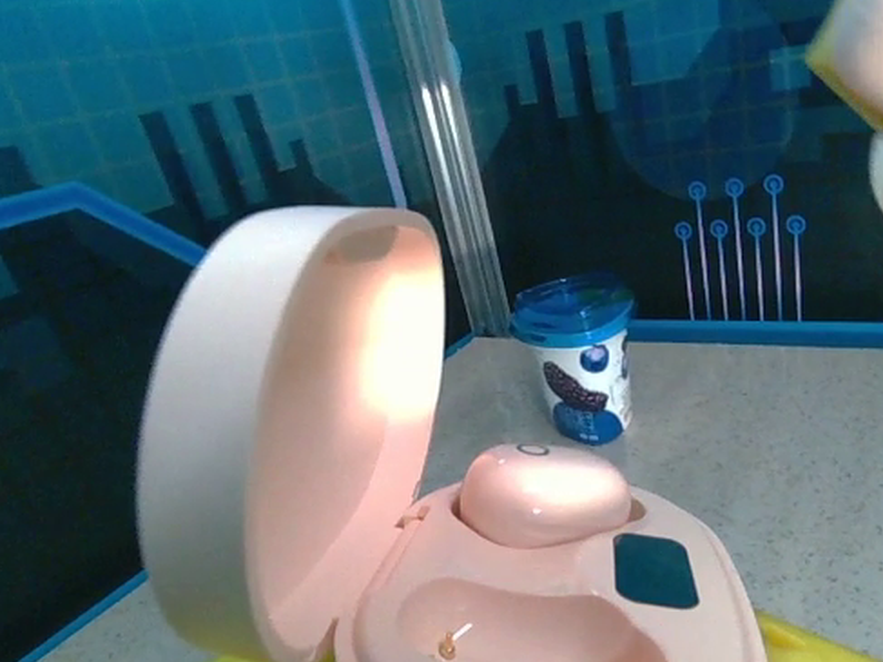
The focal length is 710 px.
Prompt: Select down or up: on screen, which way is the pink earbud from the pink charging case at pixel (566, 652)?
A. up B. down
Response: A

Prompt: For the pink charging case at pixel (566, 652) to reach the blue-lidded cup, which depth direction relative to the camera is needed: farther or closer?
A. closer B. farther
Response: B

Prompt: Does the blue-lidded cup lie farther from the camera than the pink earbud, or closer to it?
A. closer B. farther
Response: B

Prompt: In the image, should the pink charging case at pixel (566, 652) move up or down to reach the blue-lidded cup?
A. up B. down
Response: A

